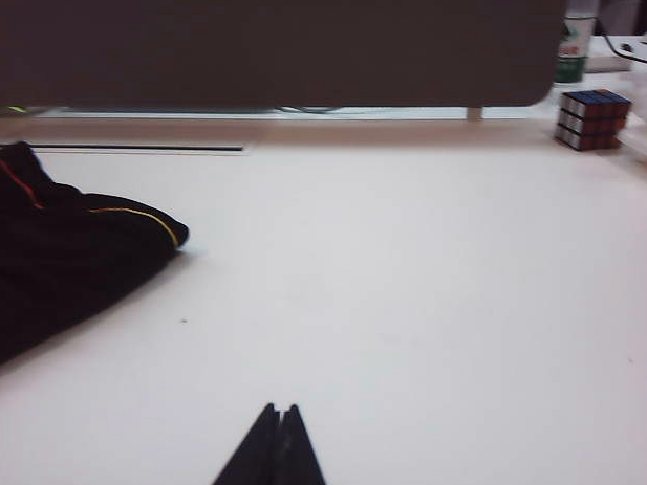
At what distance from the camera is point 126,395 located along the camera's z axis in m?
0.290

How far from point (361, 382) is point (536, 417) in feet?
0.322

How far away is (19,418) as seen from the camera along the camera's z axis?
27.9cm

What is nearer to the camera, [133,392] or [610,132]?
[133,392]

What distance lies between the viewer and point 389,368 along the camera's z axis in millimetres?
296

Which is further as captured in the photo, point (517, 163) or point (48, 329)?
point (517, 163)

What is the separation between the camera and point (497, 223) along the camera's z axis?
1.448 feet

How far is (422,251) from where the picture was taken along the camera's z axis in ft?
1.335

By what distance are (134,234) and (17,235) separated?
0.270 ft

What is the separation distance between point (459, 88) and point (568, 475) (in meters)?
0.548

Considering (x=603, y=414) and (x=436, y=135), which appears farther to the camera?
(x=436, y=135)

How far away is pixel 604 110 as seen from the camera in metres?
0.556

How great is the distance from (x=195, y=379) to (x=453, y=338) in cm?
16.8

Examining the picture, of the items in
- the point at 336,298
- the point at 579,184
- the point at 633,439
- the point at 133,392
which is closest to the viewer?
the point at 633,439

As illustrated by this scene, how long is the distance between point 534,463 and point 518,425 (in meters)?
0.022

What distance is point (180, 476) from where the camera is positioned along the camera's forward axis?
0.243 meters

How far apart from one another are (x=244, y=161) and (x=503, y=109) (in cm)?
41.5

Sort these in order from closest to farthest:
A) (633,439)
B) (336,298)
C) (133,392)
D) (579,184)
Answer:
(633,439) → (133,392) → (336,298) → (579,184)

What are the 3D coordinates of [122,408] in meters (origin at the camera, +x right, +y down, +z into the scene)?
(-0.117, 0.096, 0.282)

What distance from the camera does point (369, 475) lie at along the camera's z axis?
23.8 cm

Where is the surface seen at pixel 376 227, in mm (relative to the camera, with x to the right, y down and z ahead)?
(50, -14, 445)

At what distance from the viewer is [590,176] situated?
20.47 inches

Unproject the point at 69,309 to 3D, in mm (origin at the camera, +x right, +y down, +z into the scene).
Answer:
(-175, 46, 335)
